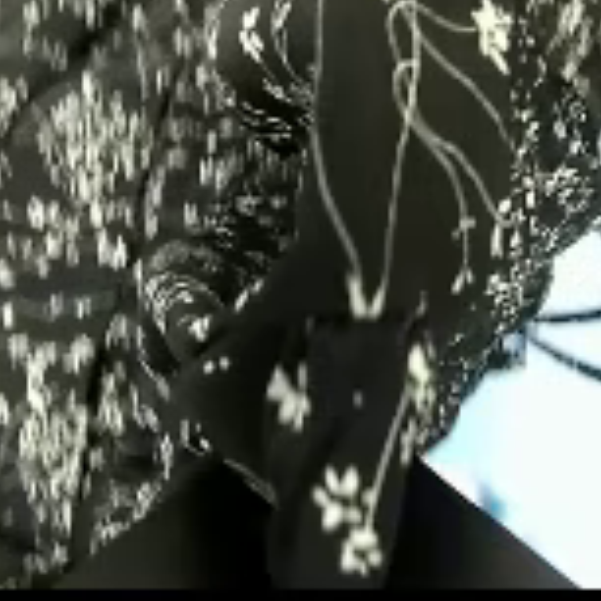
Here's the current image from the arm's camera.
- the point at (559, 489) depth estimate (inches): 15
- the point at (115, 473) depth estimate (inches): 15
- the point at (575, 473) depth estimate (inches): 15
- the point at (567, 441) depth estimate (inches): 15
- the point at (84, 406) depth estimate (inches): 14
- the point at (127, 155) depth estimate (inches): 15
